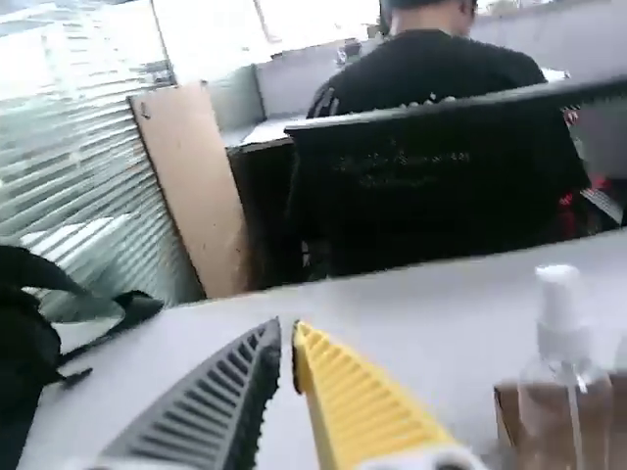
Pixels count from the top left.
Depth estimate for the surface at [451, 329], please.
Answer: 14.4 inches
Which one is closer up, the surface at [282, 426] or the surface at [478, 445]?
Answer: the surface at [478, 445]
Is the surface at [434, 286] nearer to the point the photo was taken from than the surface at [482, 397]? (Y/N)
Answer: N
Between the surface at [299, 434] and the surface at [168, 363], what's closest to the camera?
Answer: the surface at [299, 434]
